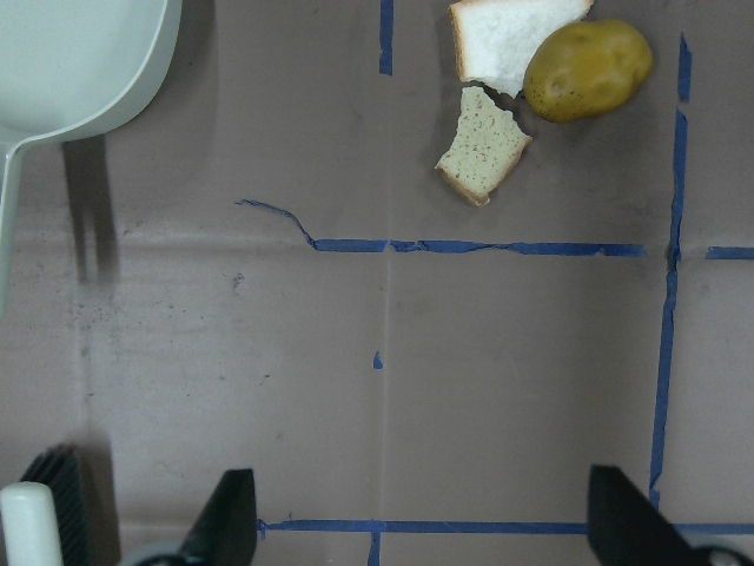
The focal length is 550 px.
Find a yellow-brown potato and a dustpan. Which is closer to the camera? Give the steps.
Yellow-brown potato: pixel (590, 65), depth ~ 38.0 cm
Dustpan: pixel (85, 64), depth ~ 42.6 cm
Compare the depths: 38.0 < 42.6
Closer: yellow-brown potato
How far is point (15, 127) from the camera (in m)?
0.431
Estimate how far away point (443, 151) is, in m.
0.436
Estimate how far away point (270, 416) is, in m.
0.458
